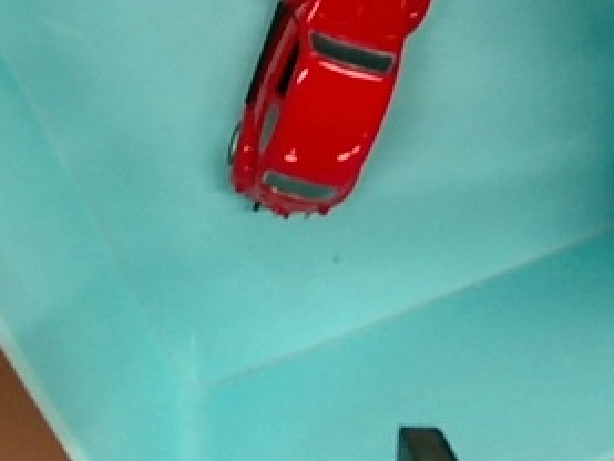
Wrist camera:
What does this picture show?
A red toy car sits inside a turquoise box or tray, seen from above, with a dark gripper tip at the bottom edge.
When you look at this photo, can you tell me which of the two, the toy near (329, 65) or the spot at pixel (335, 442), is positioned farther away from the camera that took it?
the spot at pixel (335, 442)
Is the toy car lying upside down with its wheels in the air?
No, its roof is facing up.
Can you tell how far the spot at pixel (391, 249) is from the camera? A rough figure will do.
35 cm
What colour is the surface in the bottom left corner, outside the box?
Brown
